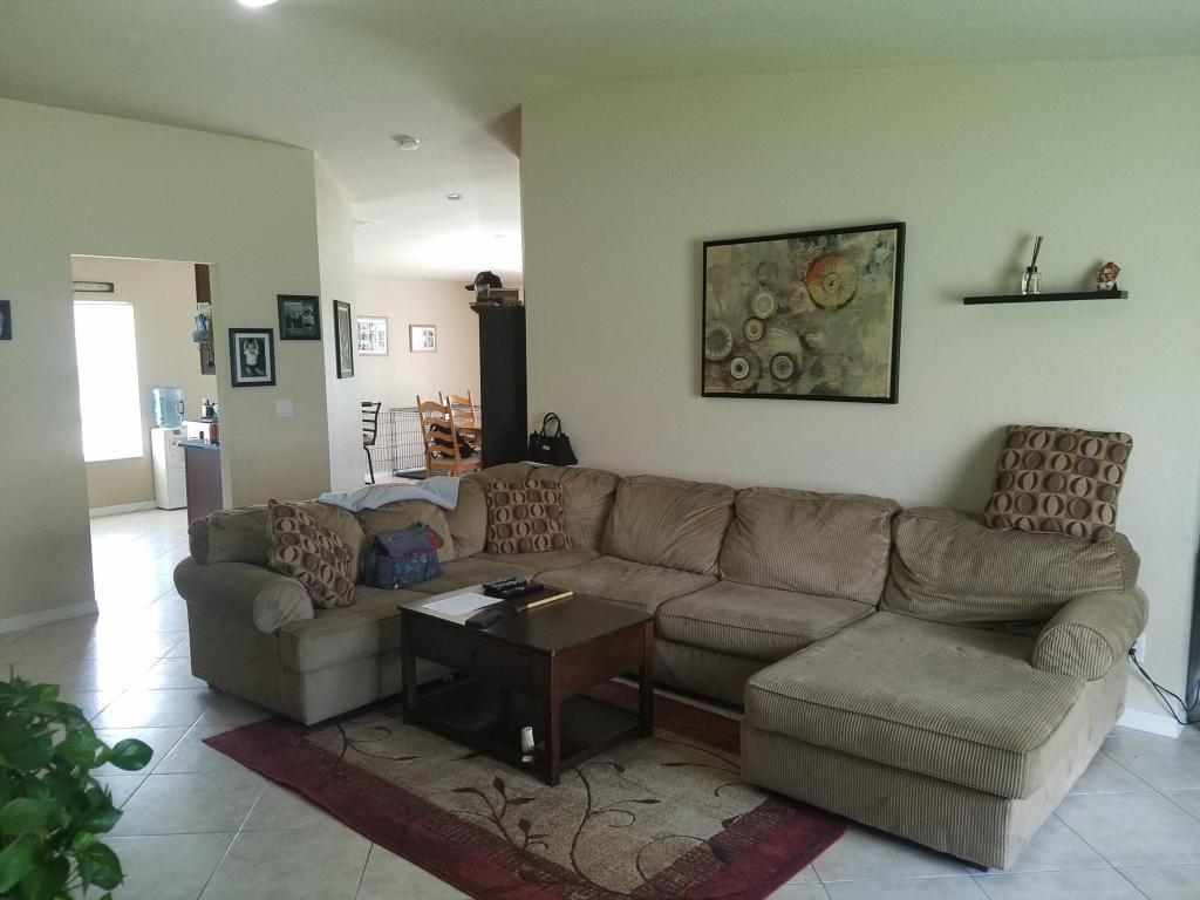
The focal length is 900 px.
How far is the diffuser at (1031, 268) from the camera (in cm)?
371.6
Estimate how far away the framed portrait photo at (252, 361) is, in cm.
604.2
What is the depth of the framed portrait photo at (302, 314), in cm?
628.2
